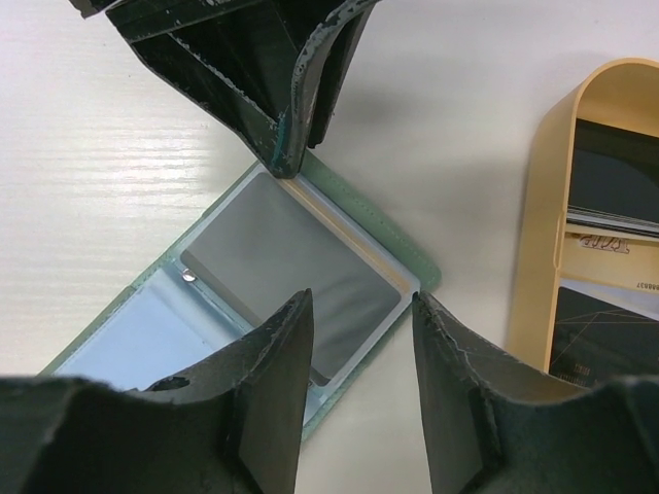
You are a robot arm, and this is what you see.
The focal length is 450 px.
i need the depth for pixel (24, 79)
Tell me briefly.
About 21.8cm.
Could you estimate how far pixel (556, 42) is from the camera? Tell me briefly.
About 24.1cm from the camera.
Can you tell me which is farther away, pixel (93, 235) or pixel (454, 346)? Tell me briefly.
Pixel (93, 235) is farther.
Can you tell how far pixel (212, 363) is from the camera? Tell me briefly.
Maybe 8.8cm.
Tell me the distance from the viewpoint to pixel (337, 466). Tell me briefly.
Roughly 20.3cm from the viewpoint.
How far does pixel (514, 216) lie from the point of view of this shot? Tell me briefly.
That's 22.6cm.
